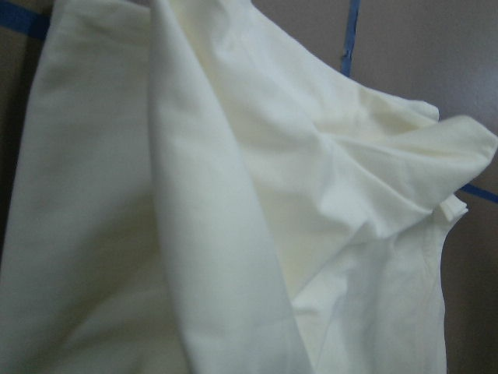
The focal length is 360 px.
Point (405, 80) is zero centimetres above the table.
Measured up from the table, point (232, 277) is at three centimetres.
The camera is seventeen centimetres above the table.
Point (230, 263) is three centimetres above the table.
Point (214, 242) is three centimetres above the table.
